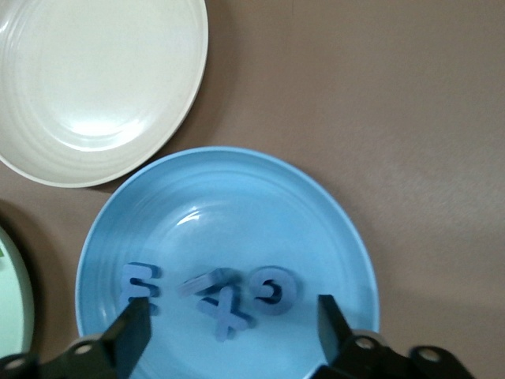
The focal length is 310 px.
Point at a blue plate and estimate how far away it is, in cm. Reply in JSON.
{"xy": [228, 198], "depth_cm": 21.4}
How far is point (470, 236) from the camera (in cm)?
19.2
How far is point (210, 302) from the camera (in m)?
0.208
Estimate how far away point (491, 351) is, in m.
0.188
